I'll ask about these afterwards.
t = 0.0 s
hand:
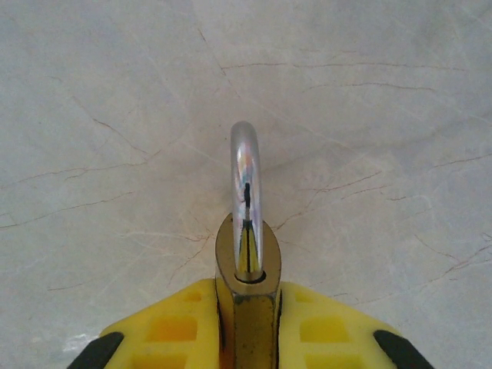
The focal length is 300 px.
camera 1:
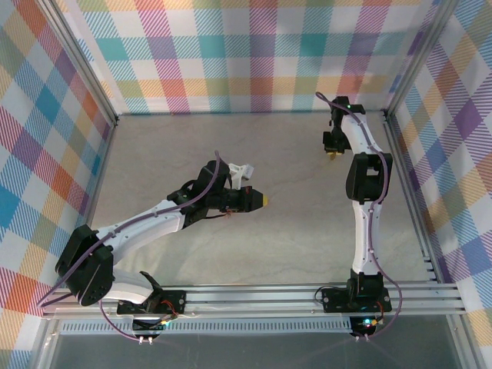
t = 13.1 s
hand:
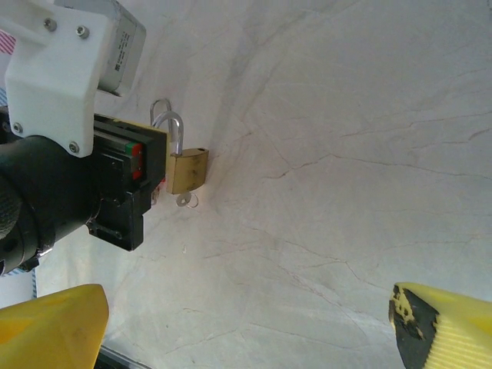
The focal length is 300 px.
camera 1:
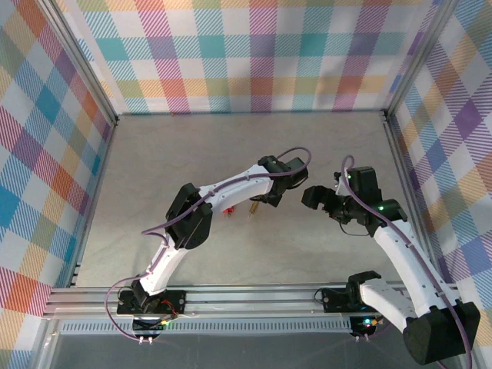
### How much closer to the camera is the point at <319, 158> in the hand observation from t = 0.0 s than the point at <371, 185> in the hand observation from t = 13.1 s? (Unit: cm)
12.3 cm.

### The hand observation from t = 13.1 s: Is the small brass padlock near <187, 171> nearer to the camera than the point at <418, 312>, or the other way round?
The point at <418, 312>.

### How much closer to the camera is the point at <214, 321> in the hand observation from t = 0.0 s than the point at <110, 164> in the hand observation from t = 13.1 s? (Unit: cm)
9.2 cm.

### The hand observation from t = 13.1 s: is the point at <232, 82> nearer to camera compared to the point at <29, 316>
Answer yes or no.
No.

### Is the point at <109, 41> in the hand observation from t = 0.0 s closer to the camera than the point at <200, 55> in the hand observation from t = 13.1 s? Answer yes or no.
Yes.

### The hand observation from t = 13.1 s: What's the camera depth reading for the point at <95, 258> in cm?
49.0 cm.

